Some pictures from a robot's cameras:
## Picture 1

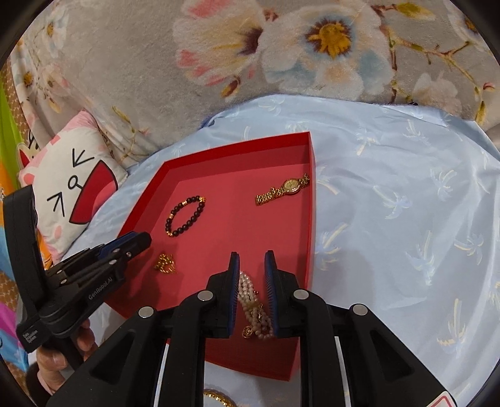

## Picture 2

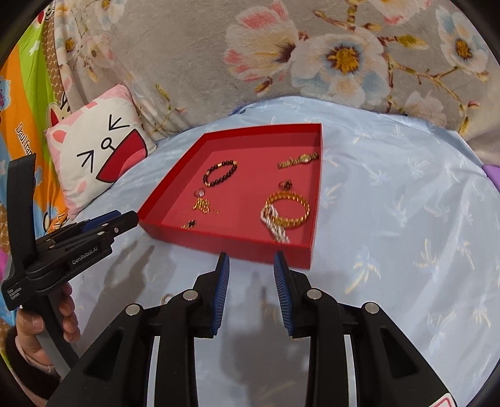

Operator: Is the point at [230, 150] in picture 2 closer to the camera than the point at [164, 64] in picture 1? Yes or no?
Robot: No
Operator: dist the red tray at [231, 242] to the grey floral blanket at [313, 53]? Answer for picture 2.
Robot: 15.3 in
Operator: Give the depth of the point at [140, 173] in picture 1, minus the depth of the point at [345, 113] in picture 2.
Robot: 3.1 in
